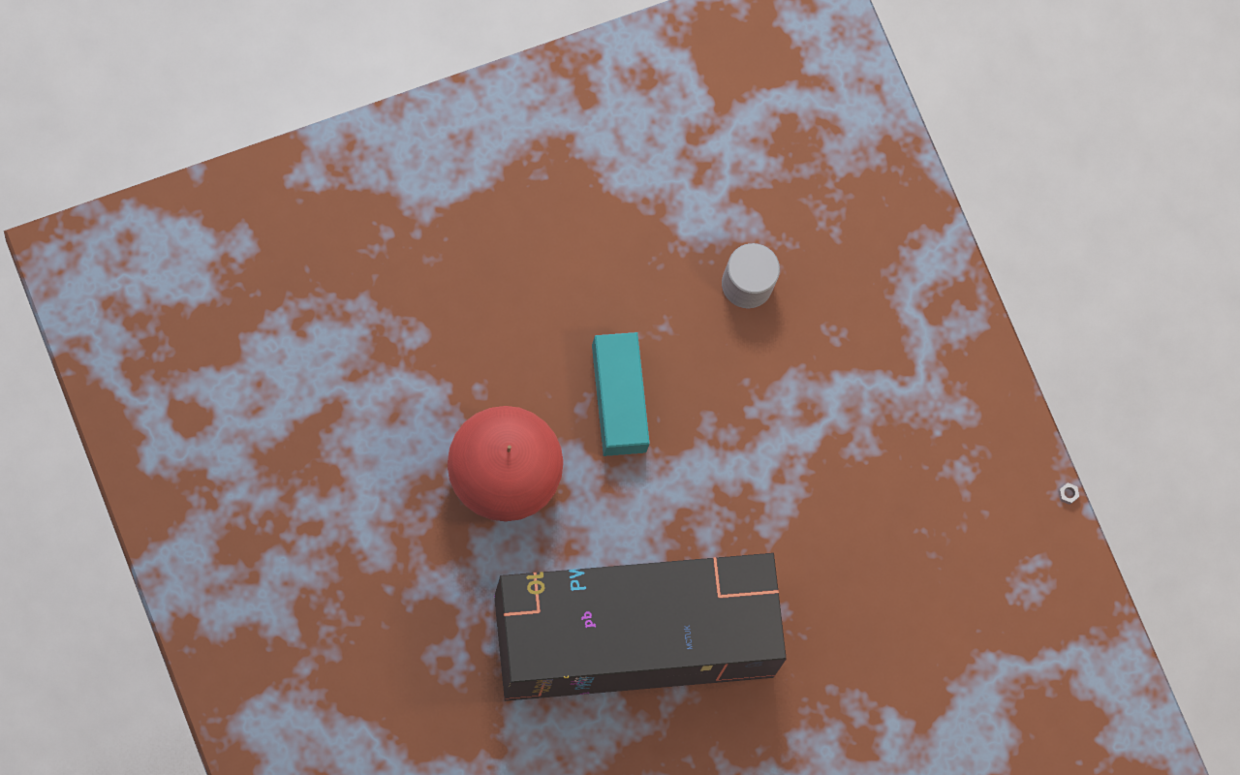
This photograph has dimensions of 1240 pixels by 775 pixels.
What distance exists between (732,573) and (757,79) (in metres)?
0.397

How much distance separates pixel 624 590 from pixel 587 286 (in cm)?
25.1

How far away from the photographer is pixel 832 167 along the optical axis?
111.05 inches

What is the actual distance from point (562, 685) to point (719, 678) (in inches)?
4.59

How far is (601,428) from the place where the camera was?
108.14 inches

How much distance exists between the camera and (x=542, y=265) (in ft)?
9.122

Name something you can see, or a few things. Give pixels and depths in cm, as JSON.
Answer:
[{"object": "block", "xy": [620, 394], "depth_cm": 273.2}, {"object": "cylinder", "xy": [750, 275], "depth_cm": 275.1}]

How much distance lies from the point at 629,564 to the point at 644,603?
8.3 cm

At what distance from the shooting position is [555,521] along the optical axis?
273.1 cm

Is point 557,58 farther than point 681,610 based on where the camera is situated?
Yes

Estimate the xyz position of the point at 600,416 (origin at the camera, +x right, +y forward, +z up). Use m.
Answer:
(-0.014, 2.747, -0.021)

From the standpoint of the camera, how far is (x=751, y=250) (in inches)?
108.49

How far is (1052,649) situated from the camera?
2.740 m

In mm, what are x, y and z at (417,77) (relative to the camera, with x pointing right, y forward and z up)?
(-189, 3568, 289)

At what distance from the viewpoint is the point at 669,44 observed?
2.834 meters

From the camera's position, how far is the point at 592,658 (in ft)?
8.648

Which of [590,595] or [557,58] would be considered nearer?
[590,595]
